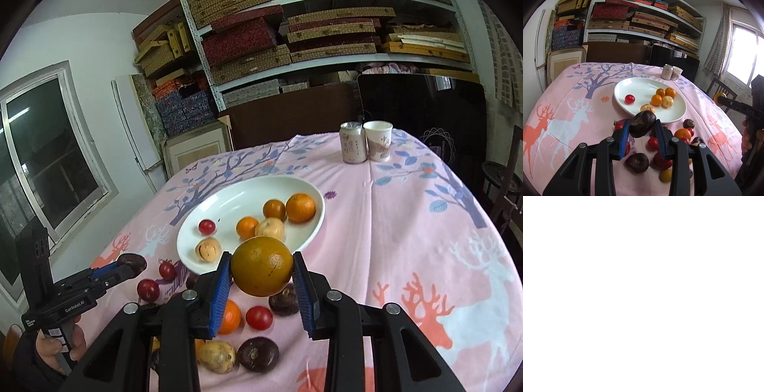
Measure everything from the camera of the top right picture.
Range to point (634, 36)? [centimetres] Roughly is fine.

114 cm.

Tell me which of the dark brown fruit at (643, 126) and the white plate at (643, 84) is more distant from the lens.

The white plate.

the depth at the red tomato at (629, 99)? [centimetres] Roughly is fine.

28 cm.

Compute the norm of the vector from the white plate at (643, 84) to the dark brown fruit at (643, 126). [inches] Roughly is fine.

12 in.

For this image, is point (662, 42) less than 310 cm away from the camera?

Yes.

